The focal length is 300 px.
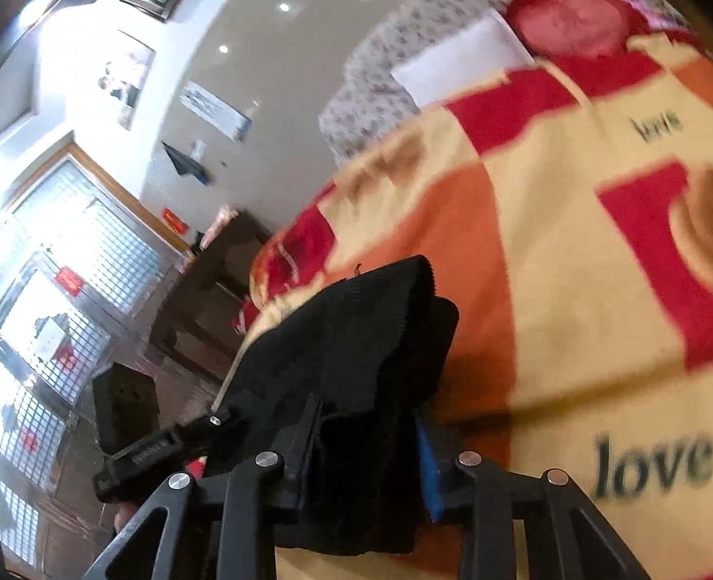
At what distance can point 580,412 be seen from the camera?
3.41 inches

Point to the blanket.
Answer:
[574,298]

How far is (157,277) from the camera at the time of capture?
2073mm

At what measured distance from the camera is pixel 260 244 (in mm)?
1950

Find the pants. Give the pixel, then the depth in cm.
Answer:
(349,332), 12.1 cm

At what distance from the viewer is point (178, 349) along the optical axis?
1.950m

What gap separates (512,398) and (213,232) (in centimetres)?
193.6

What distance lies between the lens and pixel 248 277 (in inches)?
91.23

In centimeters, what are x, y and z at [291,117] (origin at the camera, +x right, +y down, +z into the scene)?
(-33.1, -89.8, 132.5)

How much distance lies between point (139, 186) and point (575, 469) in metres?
2.859

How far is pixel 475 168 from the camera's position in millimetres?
243

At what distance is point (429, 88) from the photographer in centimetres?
69.0

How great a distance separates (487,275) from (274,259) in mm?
469

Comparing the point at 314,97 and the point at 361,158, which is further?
the point at 314,97

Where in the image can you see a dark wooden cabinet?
(205, 293)

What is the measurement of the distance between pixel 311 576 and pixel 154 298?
248.3 centimetres

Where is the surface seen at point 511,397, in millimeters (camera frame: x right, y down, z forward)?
(71, 47, 117)

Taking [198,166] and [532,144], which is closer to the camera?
[532,144]

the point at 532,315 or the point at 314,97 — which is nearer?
the point at 532,315

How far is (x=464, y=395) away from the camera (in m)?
0.137
